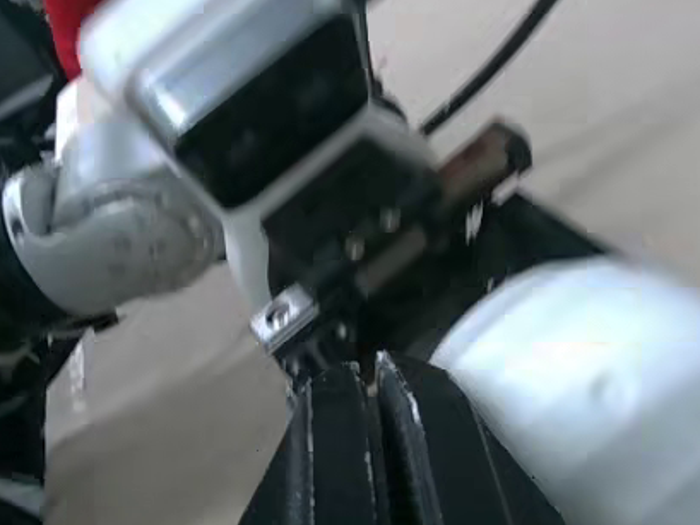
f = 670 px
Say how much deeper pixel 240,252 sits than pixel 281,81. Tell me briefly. 0.046 metres.
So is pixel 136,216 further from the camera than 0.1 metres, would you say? yes
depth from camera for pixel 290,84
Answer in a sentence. Its depth is about 0.121 metres.
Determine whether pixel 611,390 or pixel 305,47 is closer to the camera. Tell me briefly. Going with pixel 611,390.
